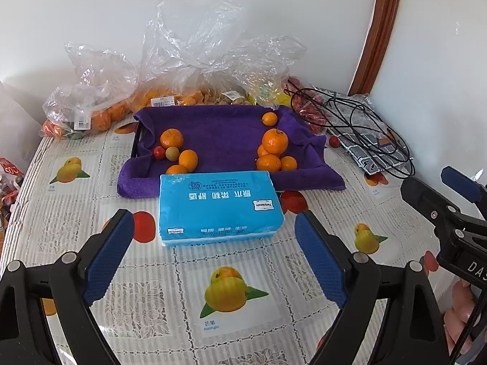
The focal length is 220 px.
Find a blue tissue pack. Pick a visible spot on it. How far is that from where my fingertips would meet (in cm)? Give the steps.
Where the fingertips would meet: at (213, 209), depth ≈ 13.1 cm
Blue tissue pack: at (223, 206), depth ≈ 26.1 cm
Forward = object depth - fingertip depth = 26.1 - 13.1 = 13.0 cm
Right of the fingertips ≈ 1.1 cm
Down from the fingertips ≈ 3.1 cm
Total distance = √(forward² + right² + down²) = √(13.0² + 1.1² + 3.1²) = 13.4 cm
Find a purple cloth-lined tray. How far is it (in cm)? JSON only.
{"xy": [225, 135], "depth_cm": 45.3}
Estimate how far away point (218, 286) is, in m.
0.237
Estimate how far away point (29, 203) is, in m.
0.286
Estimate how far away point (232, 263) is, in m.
0.264
